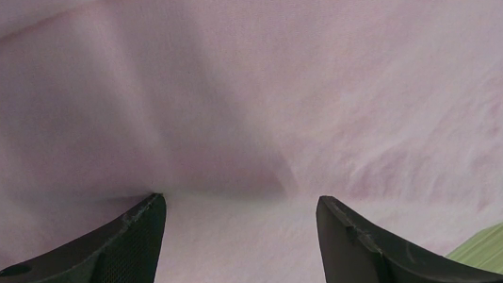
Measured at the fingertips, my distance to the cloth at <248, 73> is 5.1 cm.
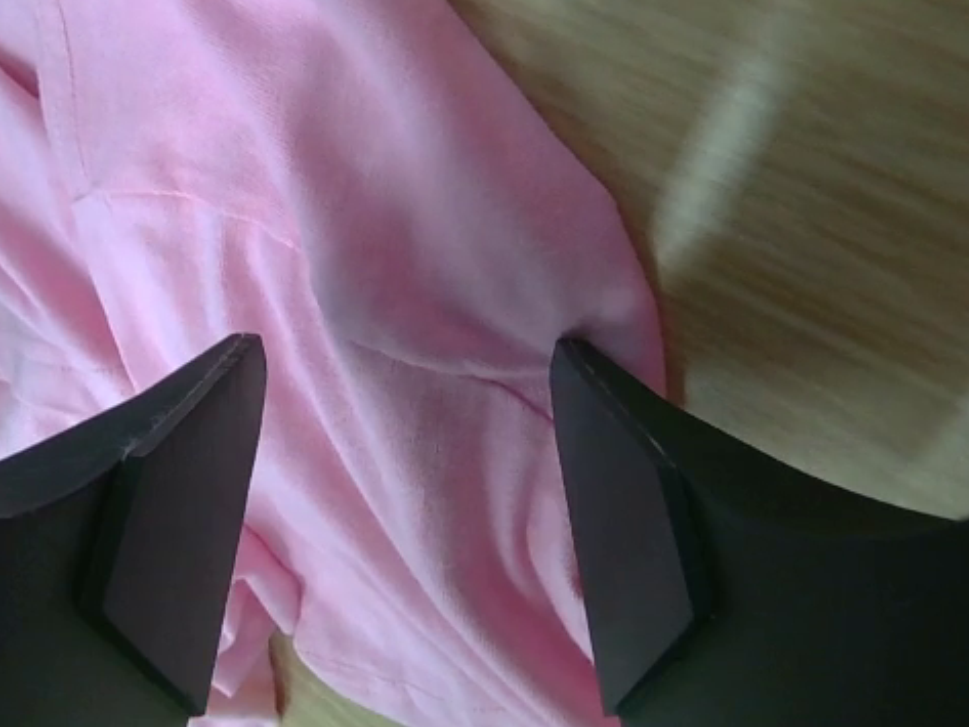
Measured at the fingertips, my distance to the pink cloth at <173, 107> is 7.6 cm.
